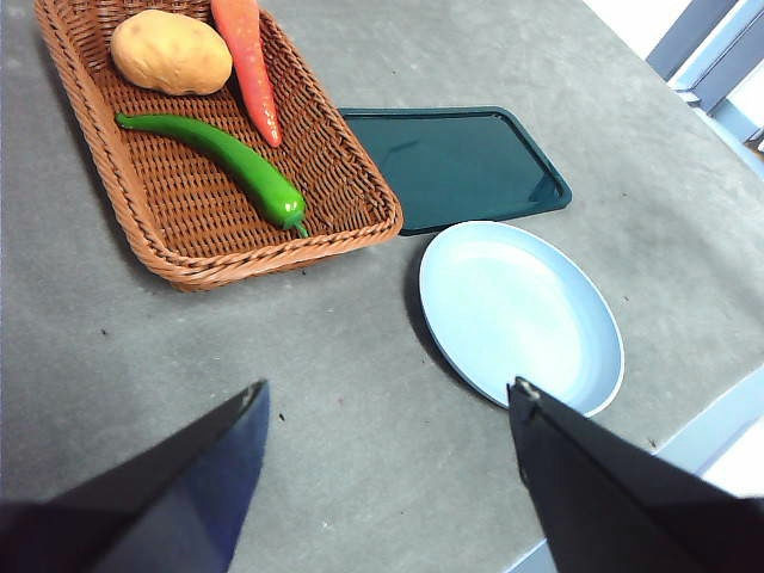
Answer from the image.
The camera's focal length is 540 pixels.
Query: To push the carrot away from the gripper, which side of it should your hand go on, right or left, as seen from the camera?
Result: Right.
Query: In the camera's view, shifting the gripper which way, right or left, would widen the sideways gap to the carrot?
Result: Right.
